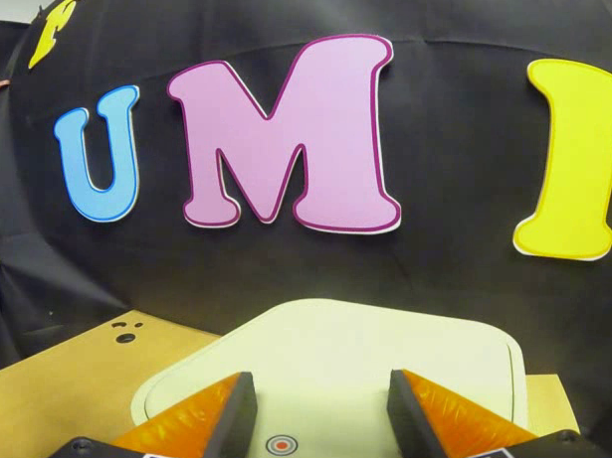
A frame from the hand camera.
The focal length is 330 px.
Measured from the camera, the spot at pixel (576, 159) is 27 cm away.
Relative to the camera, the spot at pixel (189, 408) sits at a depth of 10 cm.
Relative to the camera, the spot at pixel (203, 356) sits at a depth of 19 cm.
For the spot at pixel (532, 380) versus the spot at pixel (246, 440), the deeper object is the spot at pixel (532, 380).
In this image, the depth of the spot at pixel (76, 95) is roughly 51 cm.
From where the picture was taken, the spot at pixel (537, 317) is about 37 cm away.
